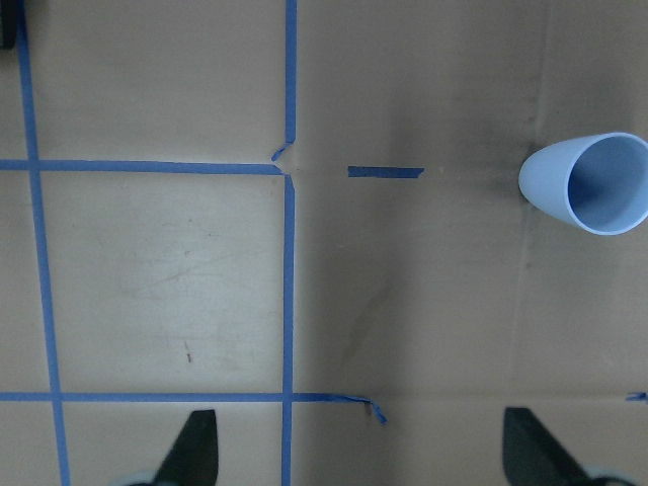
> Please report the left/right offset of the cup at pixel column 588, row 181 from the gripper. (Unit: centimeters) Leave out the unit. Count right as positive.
23.2
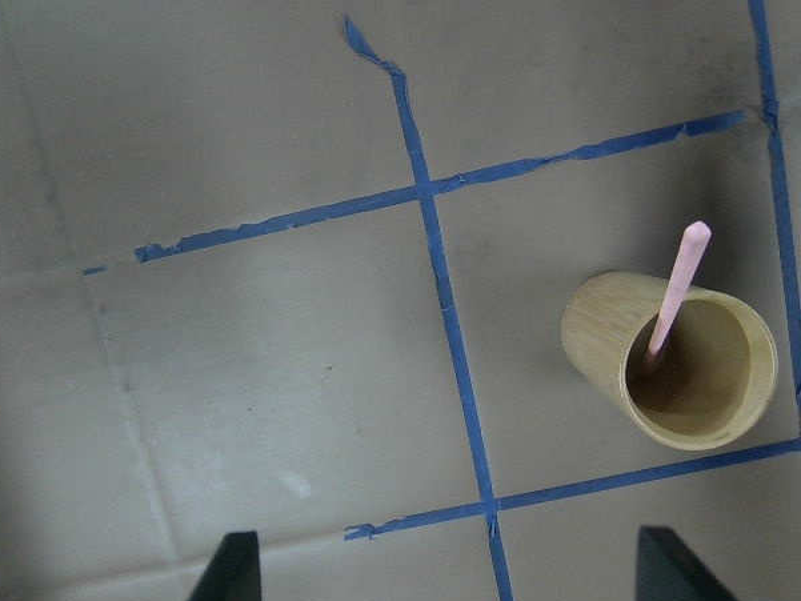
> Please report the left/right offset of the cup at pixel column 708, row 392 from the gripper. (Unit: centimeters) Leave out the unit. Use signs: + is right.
16.6
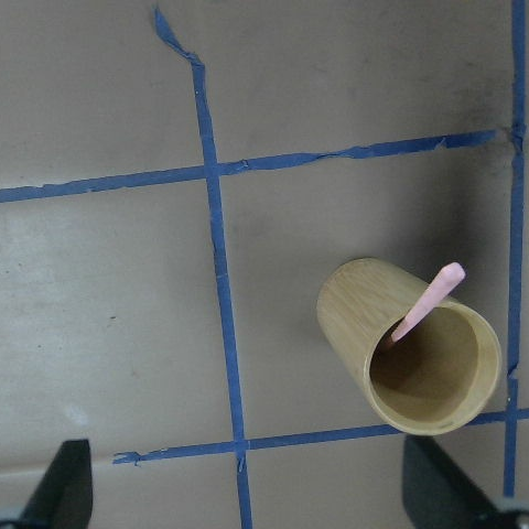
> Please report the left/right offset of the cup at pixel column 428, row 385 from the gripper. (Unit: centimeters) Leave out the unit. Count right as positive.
13.7
